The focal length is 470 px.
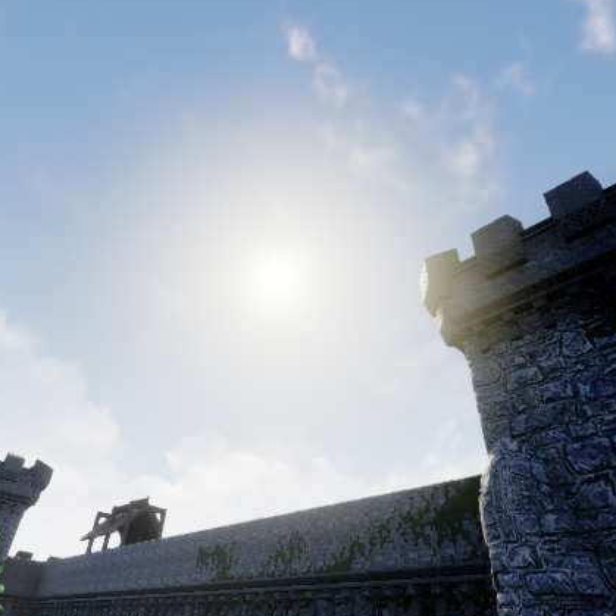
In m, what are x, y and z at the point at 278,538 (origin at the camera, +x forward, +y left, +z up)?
(22.72, 1.47, -10.37)

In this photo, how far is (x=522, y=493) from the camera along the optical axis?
1278 cm

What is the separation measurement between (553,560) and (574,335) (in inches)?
224

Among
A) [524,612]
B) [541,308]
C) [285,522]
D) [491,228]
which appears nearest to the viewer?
[524,612]

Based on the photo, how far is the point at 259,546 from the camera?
923 inches

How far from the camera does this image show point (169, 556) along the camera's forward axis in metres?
28.5

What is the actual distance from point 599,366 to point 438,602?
947 cm

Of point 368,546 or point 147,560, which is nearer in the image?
point 368,546

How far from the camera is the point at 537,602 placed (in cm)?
1152

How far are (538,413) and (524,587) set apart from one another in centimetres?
419

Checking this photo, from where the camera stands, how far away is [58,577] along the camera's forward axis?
3876 cm

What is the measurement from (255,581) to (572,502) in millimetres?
15572

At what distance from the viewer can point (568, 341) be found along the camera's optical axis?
1390 cm

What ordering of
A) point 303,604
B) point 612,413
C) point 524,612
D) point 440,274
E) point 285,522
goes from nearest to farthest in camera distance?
1. point 524,612
2. point 612,413
3. point 440,274
4. point 303,604
5. point 285,522

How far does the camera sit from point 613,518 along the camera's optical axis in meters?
11.7

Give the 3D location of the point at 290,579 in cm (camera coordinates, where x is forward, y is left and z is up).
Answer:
(2123, 87, -1132)

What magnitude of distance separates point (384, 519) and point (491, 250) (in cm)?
1087

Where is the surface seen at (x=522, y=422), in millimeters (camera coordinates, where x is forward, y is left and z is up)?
(13962, -5898, -3070)

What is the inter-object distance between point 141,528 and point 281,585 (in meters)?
21.8

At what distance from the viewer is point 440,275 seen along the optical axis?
1734 cm

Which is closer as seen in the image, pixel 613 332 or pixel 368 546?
pixel 613 332

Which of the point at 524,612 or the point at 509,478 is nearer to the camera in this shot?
the point at 524,612

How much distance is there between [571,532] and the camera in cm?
1196
